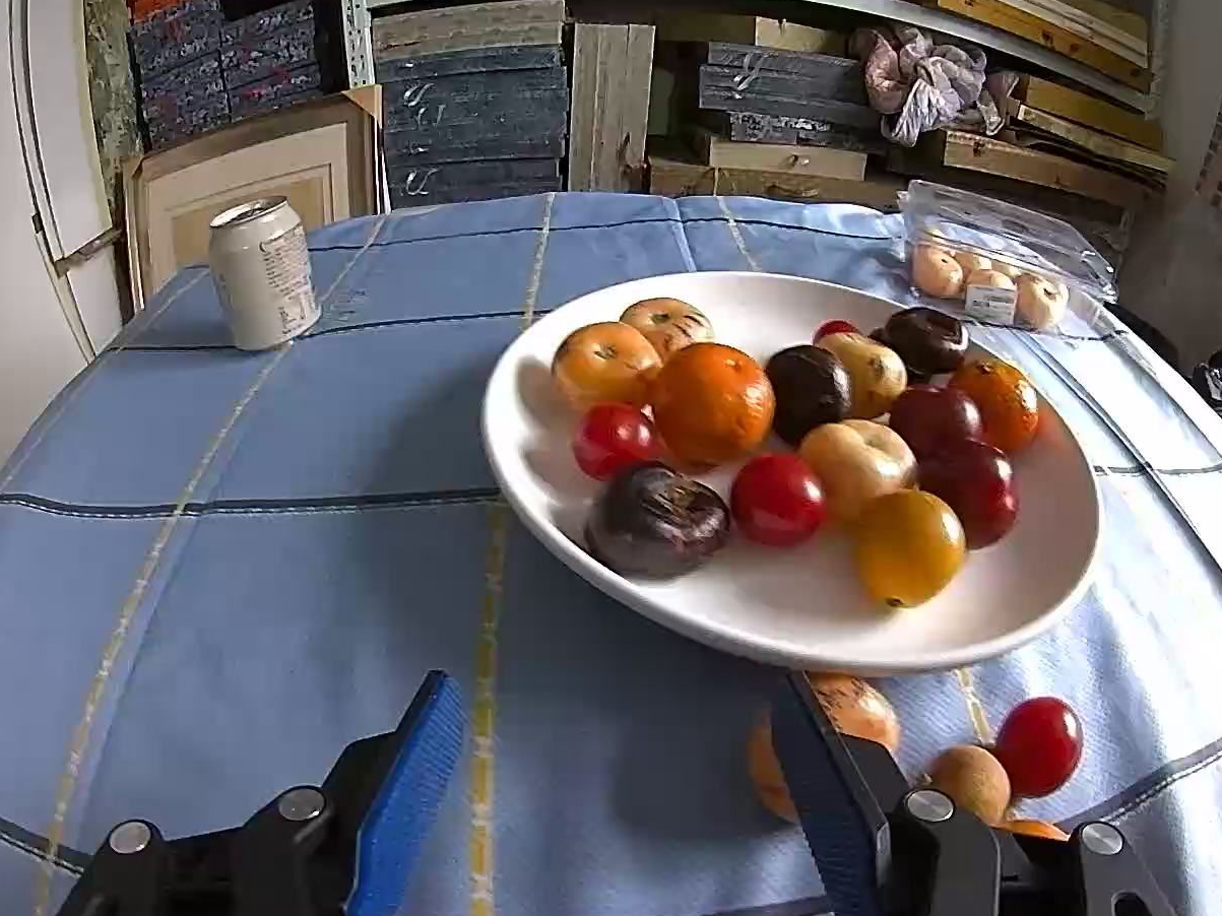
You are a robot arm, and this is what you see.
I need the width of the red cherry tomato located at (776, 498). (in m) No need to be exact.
Around 0.03 meters
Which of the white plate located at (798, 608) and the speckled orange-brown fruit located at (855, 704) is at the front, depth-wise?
The speckled orange-brown fruit
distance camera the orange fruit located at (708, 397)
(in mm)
Around 221 millimeters
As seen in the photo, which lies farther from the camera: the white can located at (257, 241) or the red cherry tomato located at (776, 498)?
The white can
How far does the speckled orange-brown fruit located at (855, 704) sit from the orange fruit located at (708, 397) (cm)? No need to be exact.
Around 12 centimeters
